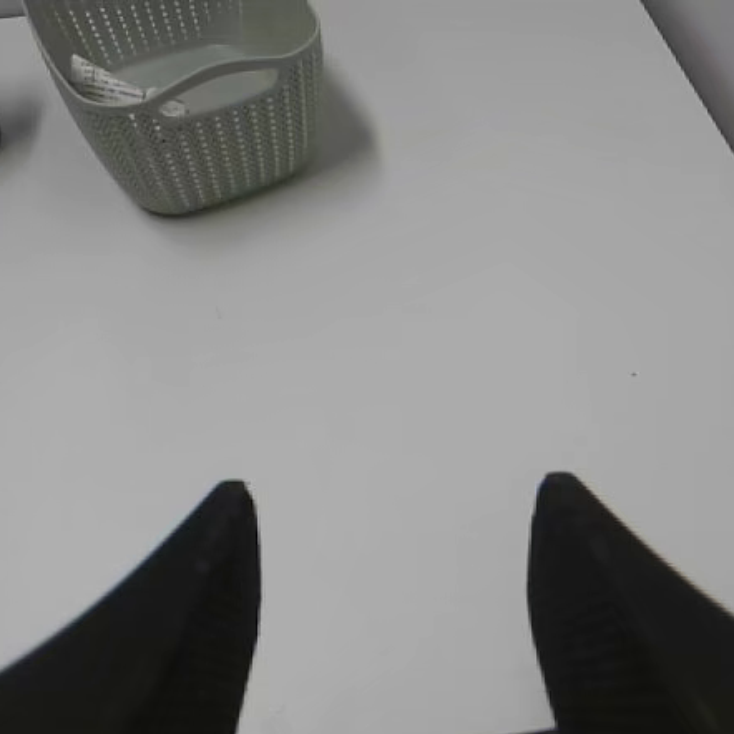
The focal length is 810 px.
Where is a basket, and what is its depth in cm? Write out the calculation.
Location: (229, 161)
Opposite edges: (68, 107), (318, 107)
Size in the image = 318 − 68 = 250 px
Real size ≈ 13.6 cm
Distance from the camera = focal length × real size / size in the image = 810 × 13.6 / 250 = 44.1 cm
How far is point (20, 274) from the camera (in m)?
0.476
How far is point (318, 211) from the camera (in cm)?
49.6
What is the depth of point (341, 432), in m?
0.399
